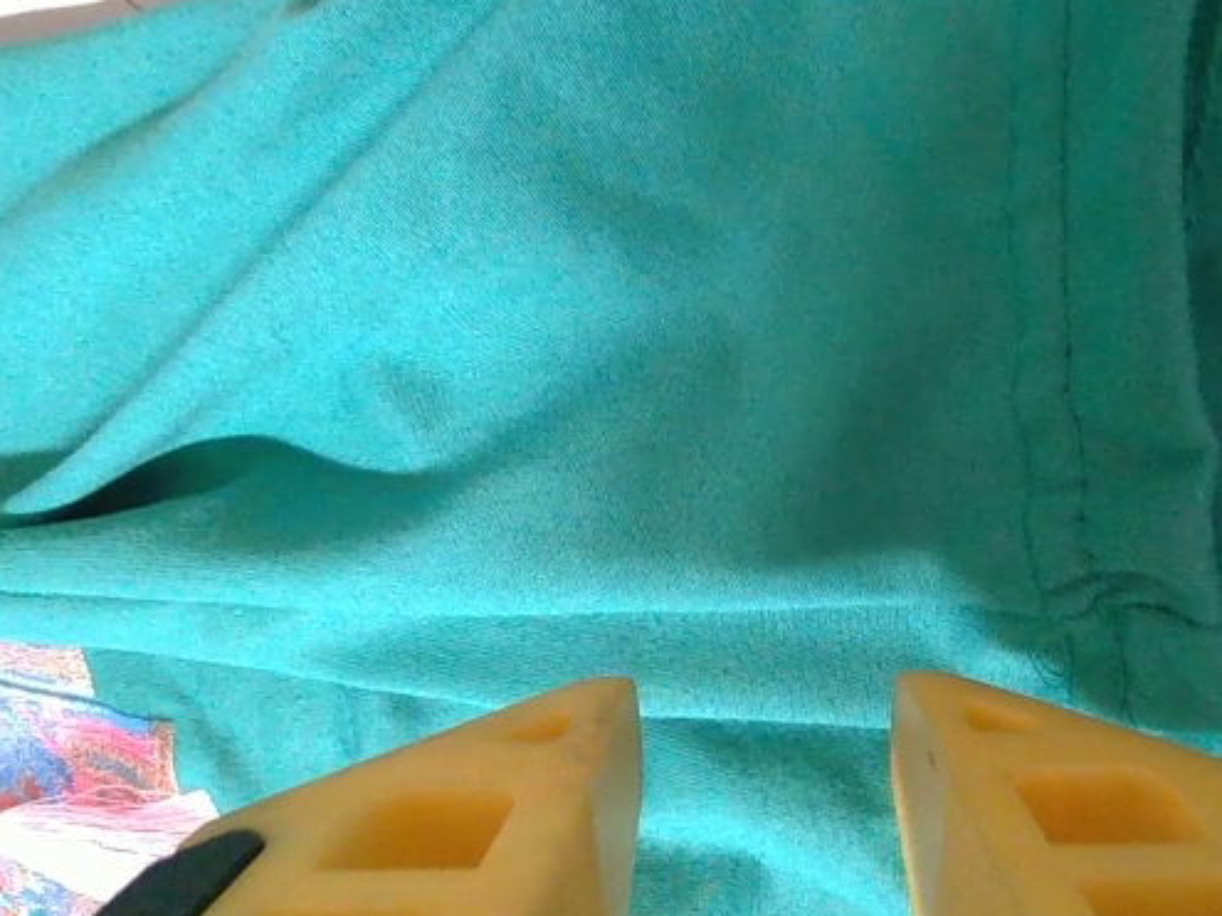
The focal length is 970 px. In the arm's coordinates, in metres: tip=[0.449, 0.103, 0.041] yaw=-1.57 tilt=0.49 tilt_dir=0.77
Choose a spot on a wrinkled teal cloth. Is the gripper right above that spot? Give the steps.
Wrinkled teal cloth: at (749, 307)
Going straight down, the gripper lands at: (823, 645)
Offset right in the picture ≈ -0.008 m
Offset up in the picture ≈ 0.039 m
Picture right, in the arm's axes = (cos(yaw), sin(yaw)) = (cos(-1.57), sin(-1.57)) = (0.001, -1.000)
Picture up, in the arm's axes = (-sin(yaw), cos(yaw)) = (1.000, 0.001)
Move = offset right × picture right + offset up × picture up = -0.008 × (0.001, -1.000) + 0.039 × (1.000, 0.001) = (0.039, 0.008) m
New position = tip + move = (0.449, 0.103) + (0.039, 0.008) = (0.488, 0.111) m
Distance to move = √(0.039² + 0.008²) = 0.040 m
Lined up (within 0.02 m)? 0.040 ≥ 0.02, so no
